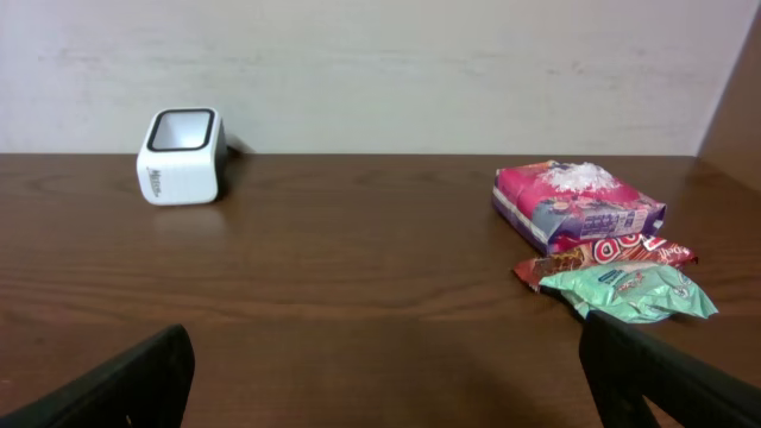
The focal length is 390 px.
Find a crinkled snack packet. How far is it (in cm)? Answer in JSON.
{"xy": [637, 247], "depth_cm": 37.0}
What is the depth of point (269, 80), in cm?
55.0
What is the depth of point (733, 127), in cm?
57.7
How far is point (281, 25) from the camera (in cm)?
51.3
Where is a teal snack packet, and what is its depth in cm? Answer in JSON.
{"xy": [640, 291], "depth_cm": 30.8}
